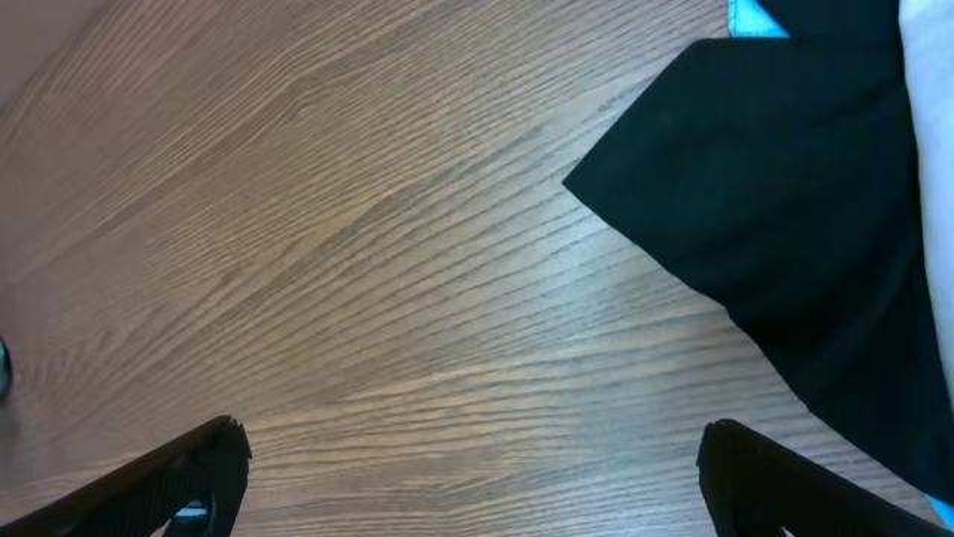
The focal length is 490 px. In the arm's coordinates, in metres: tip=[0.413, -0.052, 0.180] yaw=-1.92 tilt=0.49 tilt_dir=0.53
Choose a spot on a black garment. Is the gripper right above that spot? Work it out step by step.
Black garment: pixel (750, 172)
Where the gripper would land: (603, 290)
Error right in the picture ≈ 0.066 m
Error up in the picture ≈ 0.062 m
Picture right, in the arm's axes = (cos(yaw), sin(yaw)) = (cos(-1.92), sin(-1.92)) = (-0.342, -0.940)
Picture up, in the arm's axes = (-sin(yaw), cos(yaw)) = (0.940, -0.342)
Move = error right · picture right + error up · picture up = 0.066 · (-0.342, -0.940) + 0.062 · (0.940, -0.342) = (0.036, -0.083) m
New position = tip + move = (0.413, -0.052) + (0.036, -0.083) = (0.449, -0.135) m
Length of the move = √(0.036² + (-0.083)²) = 0.090 m
Lined up (within 0.02 m)? 0.090 ≥ 0.02, so no
